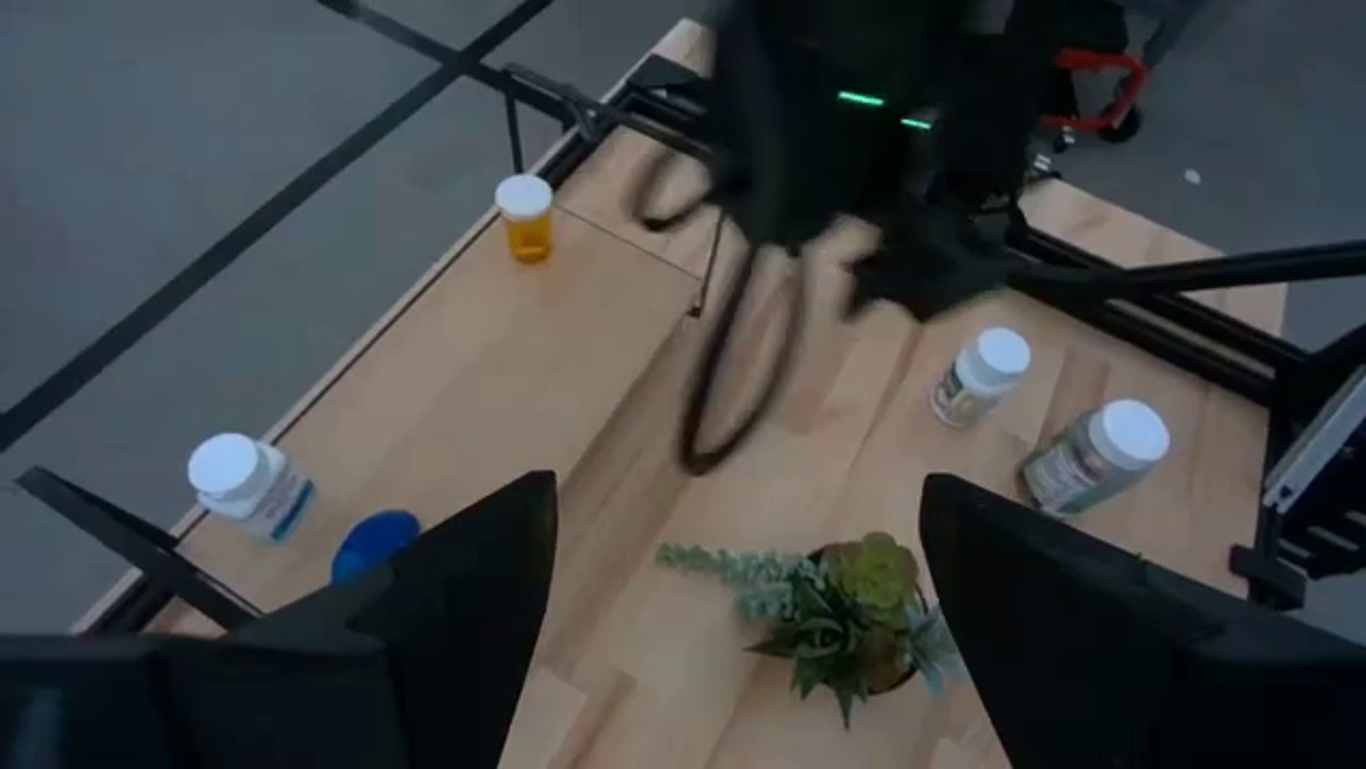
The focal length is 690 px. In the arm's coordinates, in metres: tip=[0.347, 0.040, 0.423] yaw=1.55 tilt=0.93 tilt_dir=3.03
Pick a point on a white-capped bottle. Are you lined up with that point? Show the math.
White-capped bottle: pixel (252, 490)
Going straight down, the gripper lands at: (635, 759)
Error right in the picture: about -0.244 m
Error up in the picture: about 0.133 m
Picture right, in the arm's axes = (cos(yaw), sin(yaw)) = (cos(1.55), sin(1.55)) = (0.021, 1.000)
Picture up, in the arm's axes = (-sin(yaw), cos(yaw)) = (-1.000, 0.021)
Move = error right * picture right + error up * picture up = -0.244 * (0.021, 1.000) + 0.133 * (-1.000, 0.021) = (-0.138, -0.241) m
Goal = tip + move = (0.347, 0.040) + (-0.138, -0.241) = (0.209, -0.201) m
Distance to move = sqrt((-0.138)^2 + (-0.241)^2) = 0.278 m
Lined up (within 0.02 m)? 0.278 >= 0.02, so no
